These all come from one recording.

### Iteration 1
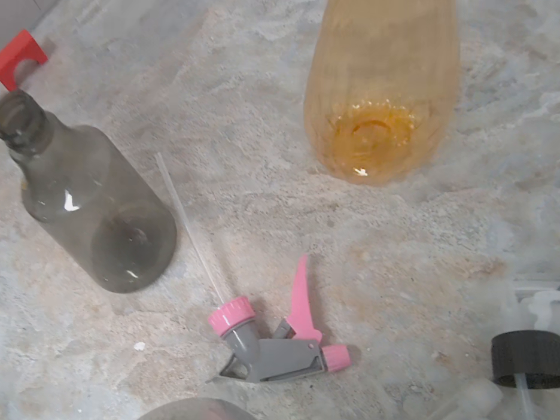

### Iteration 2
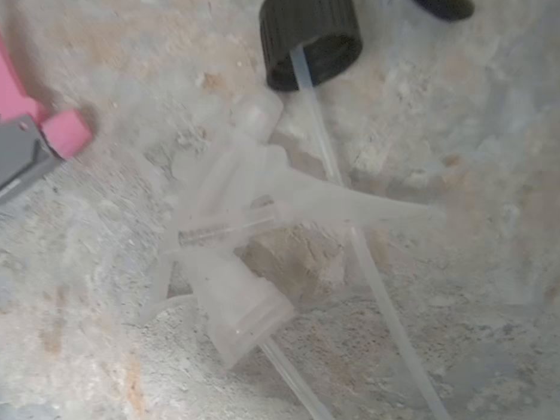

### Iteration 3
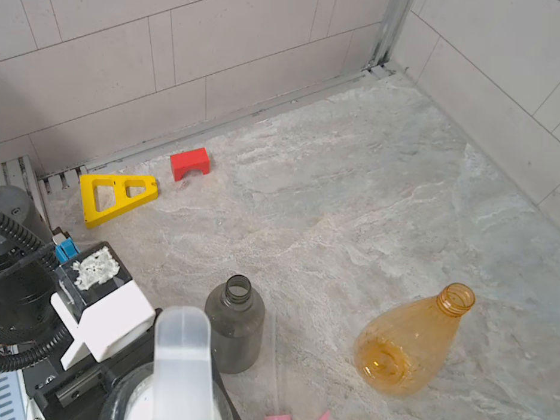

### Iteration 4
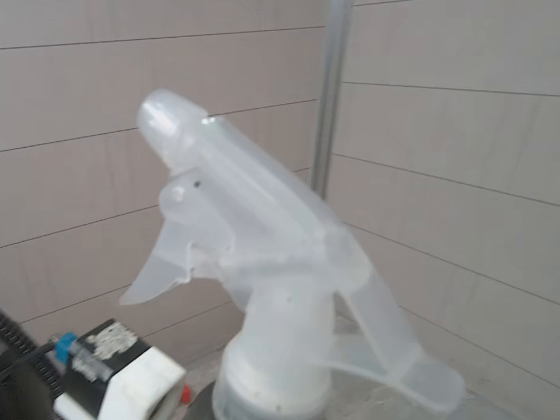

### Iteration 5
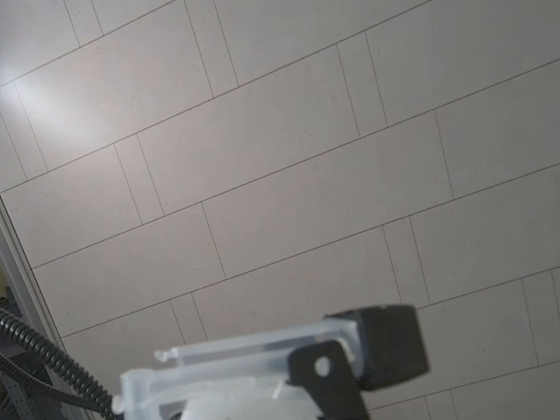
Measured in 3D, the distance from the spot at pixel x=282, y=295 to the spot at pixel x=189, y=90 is 12 inches.
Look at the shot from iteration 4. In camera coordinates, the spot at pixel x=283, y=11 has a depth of 31 inches.
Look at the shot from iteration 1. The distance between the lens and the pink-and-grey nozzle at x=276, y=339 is 10 inches.
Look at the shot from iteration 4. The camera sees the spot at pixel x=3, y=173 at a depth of 21 inches.
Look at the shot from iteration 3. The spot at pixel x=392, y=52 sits 37 inches from the camera.
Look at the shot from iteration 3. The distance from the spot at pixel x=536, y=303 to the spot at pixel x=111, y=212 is 25 inches.
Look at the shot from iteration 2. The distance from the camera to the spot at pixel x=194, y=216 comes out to 6 inches.
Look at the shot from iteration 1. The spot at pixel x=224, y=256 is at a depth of 12 inches.
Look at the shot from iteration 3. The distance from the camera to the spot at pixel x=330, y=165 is 30 inches.
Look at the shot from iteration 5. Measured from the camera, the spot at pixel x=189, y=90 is 23 inches away.
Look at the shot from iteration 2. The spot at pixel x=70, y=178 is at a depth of 6 inches.
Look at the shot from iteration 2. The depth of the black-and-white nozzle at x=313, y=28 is 6 inches.
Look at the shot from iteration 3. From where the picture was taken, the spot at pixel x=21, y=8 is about 21 inches away.
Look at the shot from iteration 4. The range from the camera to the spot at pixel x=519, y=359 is 30 inches.
